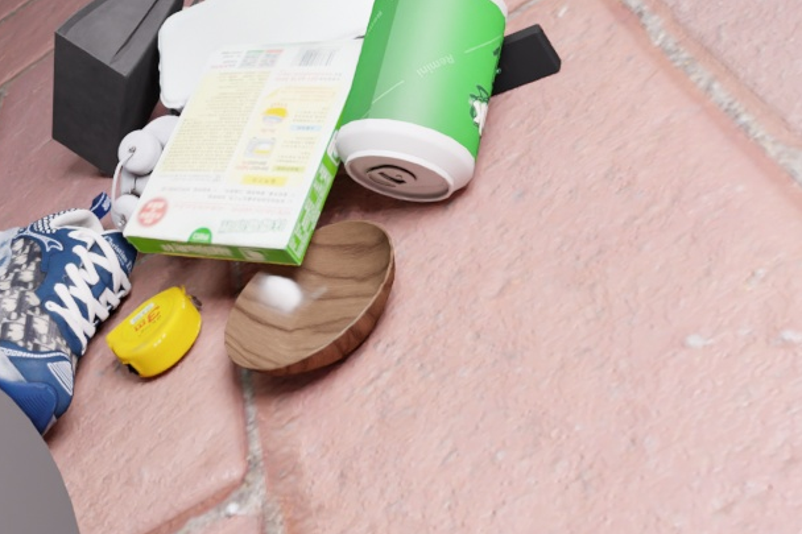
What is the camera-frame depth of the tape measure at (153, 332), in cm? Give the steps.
Edge pixels: (124, 365), (197, 300)
True size parallel to the image plane ≈ 6.6 cm
Apparent size = √((197 - 124)² + (365 - 300)²) = 98 px
Focal length ≈ 1210 px
Distance from the camera = focal length · true size / apparent size = 1210 · 6.6 / 98 = 81.5 cm
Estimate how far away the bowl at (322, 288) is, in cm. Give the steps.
Edge pixels: (233, 362), (393, 247)
True size parallel to the image plane ≈ 11.8 cm
Apparent size = √((393 - 233)² + (362 - 247)²) = 197 px
Distance from the camera = focal length · true size / apparent size = 1210 · 11.8 / 197 = 72.5 cm
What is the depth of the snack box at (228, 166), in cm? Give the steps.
Edge pixels: (124, 235), (361, 40)
True size parallel to the image plane ≈ 20.6 cm
Apparent size = √((361 - 124)² + (235 - 40)²) = 307 px
Distance from the camera = focal length · true size / apparent size = 1210 · 20.6 / 307 = 81.2 cm
